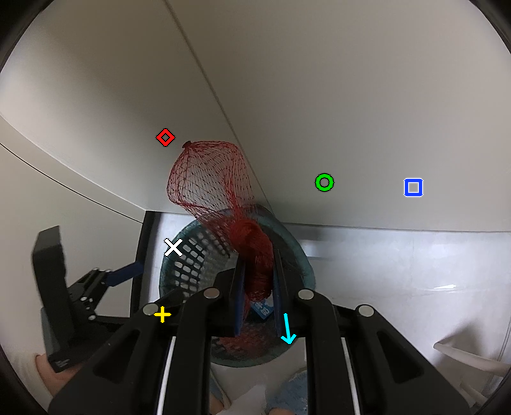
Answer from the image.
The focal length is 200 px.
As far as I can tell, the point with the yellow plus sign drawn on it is 2.4 in from the camera.
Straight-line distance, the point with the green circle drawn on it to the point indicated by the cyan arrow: 9.8 in.
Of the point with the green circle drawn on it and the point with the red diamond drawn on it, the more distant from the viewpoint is the point with the green circle drawn on it.
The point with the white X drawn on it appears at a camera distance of 13.7 in.
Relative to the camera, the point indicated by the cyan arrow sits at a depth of 9.9 in.
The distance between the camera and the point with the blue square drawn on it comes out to 8.7 in.
